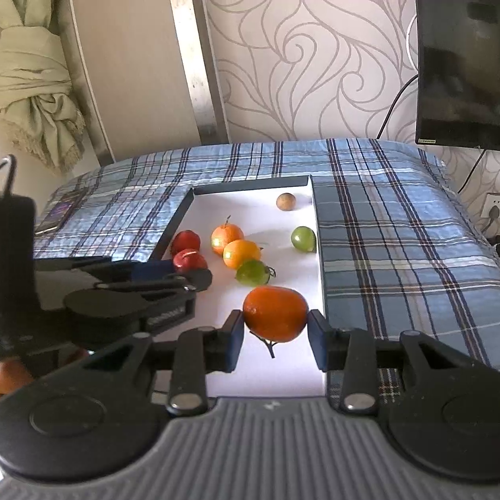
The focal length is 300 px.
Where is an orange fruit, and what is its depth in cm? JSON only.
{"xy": [275, 319], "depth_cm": 14.0}
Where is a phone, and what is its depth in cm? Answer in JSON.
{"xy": [62, 211], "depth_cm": 51.3}
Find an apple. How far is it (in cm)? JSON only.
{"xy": [188, 259], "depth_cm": 25.4}
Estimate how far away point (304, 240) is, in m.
0.315
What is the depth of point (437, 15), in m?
0.384
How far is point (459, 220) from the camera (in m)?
0.347
